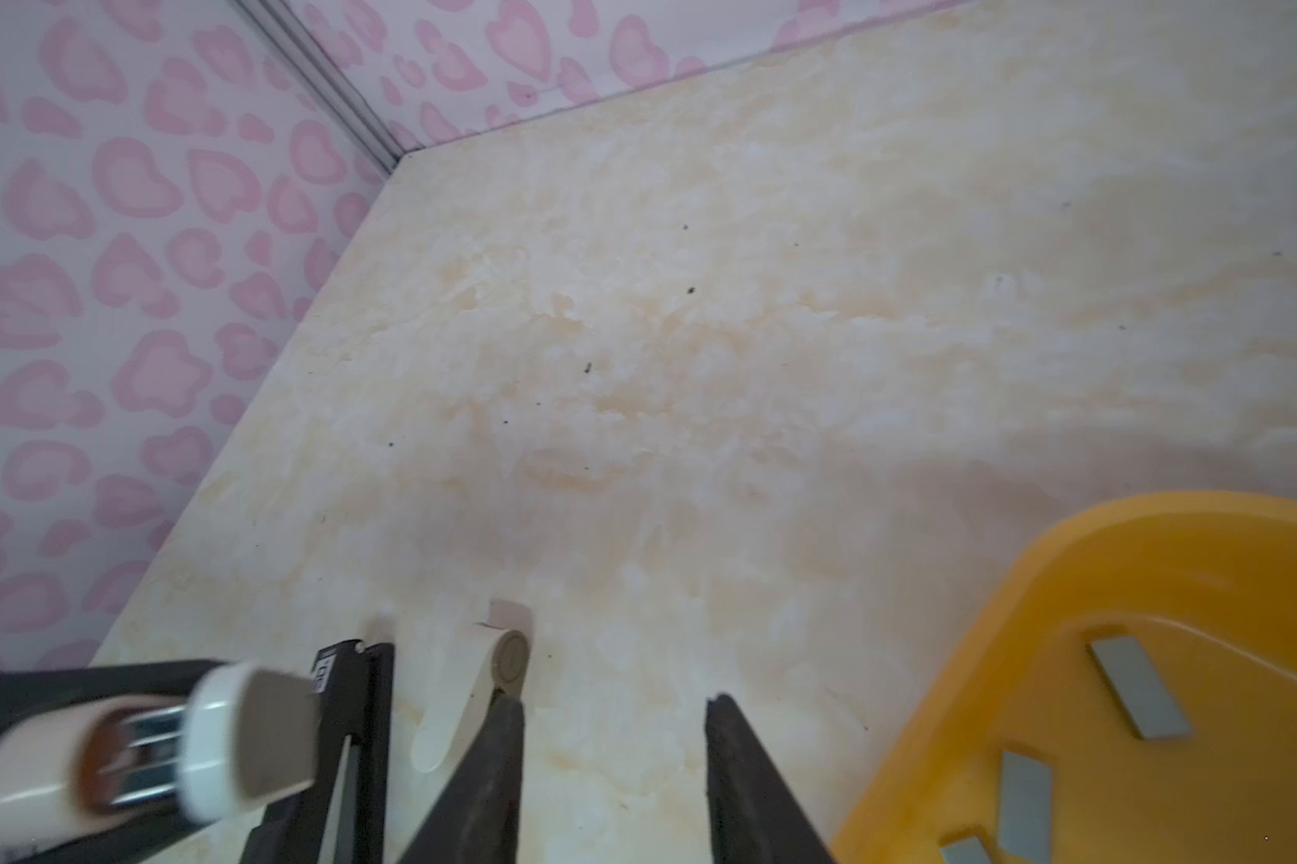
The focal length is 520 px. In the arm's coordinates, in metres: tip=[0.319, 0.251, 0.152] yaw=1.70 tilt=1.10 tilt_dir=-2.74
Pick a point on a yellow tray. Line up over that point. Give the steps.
Yellow tray: pixel (1226, 574)
Spot straight below the gripper: (779, 751)
Error right in the picture ~ 0.134 m
Error up in the picture ~ 0.034 m
Picture right, in the arm's axes = (cos(yaw), sin(yaw)) = (cos(1.70), sin(1.70)) = (-0.129, 0.992)
Picture up, in the arm's axes = (-sin(yaw), cos(yaw)) = (-0.992, -0.129)
Move = error right * picture right + error up * picture up = 0.134 * (-0.129, 0.992) + 0.034 * (-0.992, -0.129) = (-0.051, 0.129) m
New position = tip + move = (0.319, 0.251) + (-0.051, 0.129) = (0.268, 0.380) m
Length of the move = sqrt((-0.051)**2 + 0.129**2) = 0.139 m
Lined up before moving (within 0.02 m)? 0.139 >= 0.02, so no
